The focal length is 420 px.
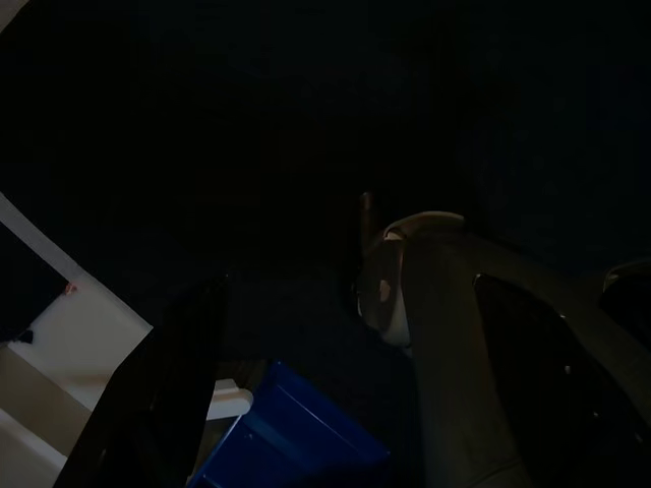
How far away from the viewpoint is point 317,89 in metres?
0.62

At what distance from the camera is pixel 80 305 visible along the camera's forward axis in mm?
634

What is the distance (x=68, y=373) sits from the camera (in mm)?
637

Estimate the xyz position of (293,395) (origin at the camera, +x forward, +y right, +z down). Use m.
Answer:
(0.663, -0.057, 0.246)

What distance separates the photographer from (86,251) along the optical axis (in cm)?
61.5

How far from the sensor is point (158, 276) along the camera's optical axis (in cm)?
63.3

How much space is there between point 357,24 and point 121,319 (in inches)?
22.58

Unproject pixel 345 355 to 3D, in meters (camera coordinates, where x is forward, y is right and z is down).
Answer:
(0.677, 0.026, 0.184)

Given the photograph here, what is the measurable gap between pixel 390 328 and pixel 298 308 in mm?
349

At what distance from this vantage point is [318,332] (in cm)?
66.8

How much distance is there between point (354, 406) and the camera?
693 mm

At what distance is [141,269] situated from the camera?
2.059 ft

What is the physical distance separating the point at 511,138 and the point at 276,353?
51.3cm

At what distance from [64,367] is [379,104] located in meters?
0.63

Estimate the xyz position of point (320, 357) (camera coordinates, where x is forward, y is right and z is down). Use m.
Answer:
(0.675, -0.013, 0.187)

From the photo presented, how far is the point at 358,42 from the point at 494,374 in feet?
2.02

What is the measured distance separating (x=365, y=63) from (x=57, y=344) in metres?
0.64

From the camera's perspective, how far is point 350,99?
0.62 meters
